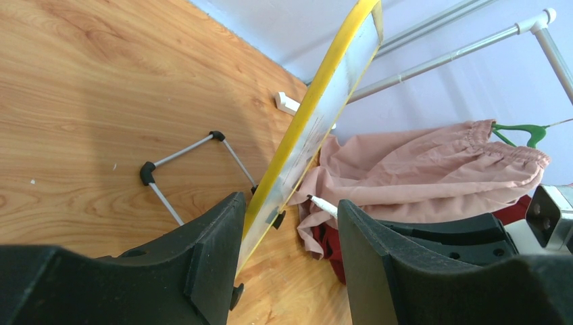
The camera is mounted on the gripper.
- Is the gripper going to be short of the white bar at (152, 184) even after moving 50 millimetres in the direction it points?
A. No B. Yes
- B
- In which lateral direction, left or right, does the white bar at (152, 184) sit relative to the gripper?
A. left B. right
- A
